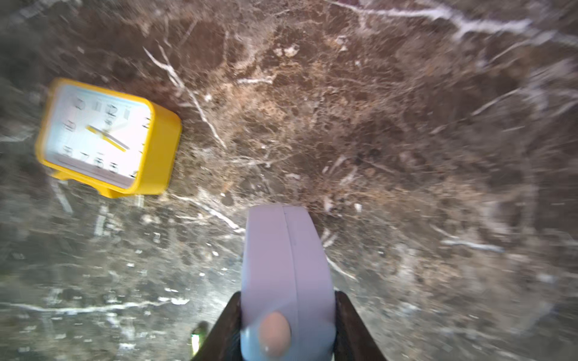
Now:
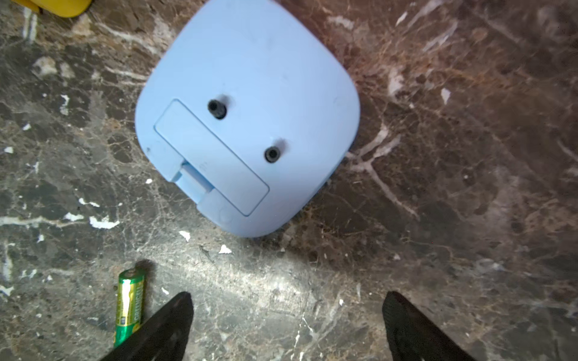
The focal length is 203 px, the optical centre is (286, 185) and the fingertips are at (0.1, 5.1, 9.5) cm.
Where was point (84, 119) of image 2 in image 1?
[167, 244]
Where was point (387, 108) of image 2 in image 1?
[326, 218]
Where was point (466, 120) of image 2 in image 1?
[373, 219]
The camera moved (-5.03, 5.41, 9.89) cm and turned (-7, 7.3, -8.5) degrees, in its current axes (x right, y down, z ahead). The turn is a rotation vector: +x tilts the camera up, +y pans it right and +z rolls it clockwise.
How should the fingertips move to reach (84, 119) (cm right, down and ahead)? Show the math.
In image 1: (167, 244)
Lens distortion: small, but non-square pixels can throw off triangulation
Depth by eye ~ 13.3 cm
Right of the camera ~ -13.3 cm
Down from the camera ~ -4.0 cm
Offset = (right, down, depth) - fingertips = (-13.3, -4.0, 13.3) - (0.1, 5.1, 9.5) = (-13.4, -9.1, 3.8) cm
If I closed now, would that point be between the fingertips? no
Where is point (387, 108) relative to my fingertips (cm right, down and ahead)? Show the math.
In image 1: (326, 218)
Lens distortion: small
Without the rotation = (326, 218) rotated by (7, -7.3, 8.5) degrees = (296, 196)
Shift in x = 296 - 387 = -91 px
Pixels from centre = 296 - 286 = 10 px
Depth = (focal length * move right - pixels from centre * move ahead) / shift = (203 * (-5.03) - 10 * 9.89) / (-91) = (-1021.09 - 98.9) / (-91) = -1119.99 / (-91) = 12.3 cm
Right of the camera ~ 6.1 cm
Down from the camera ~ -4.4 cm
Offset = (right, down, depth) - fingertips = (6.1, -4.4, 12.3) - (0.1, 5.1, 9.5) = (6.0, -9.5, 2.8) cm
If I closed now, would that point be between the fingertips? no
